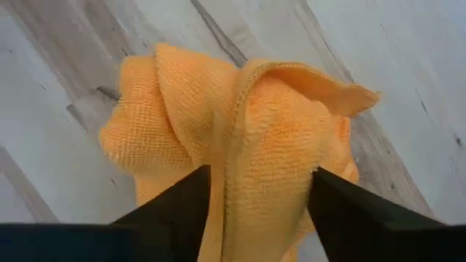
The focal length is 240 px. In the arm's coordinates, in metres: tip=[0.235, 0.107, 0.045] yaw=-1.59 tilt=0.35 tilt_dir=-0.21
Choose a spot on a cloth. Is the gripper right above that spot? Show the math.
Cloth: pixel (251, 120)
Where the gripper would land: (257, 172)
Error right in the picture ≈ -0.004 m
Error up in the picture ≈ 0.024 m
Picture right, in the arm's axes = (cos(yaw), sin(yaw)) = (cos(-1.59), sin(-1.59)) = (-0.019, -1.000)
Picture up, in the arm's axes = (-sin(yaw), cos(yaw)) = (1.000, -0.019)
Move = error right · picture right + error up · picture up = -0.004 · (-0.019, -1.000) + 0.024 · (1.000, -0.019) = (0.024, 0.004) m
New position = tip + move = (0.235, 0.107) + (0.024, 0.004) = (0.259, 0.111) m
Length of the move = √(0.024² + 0.004²) = 0.024 m
Lined up (within 0.02 m)? 0.024 ≥ 0.02, so no
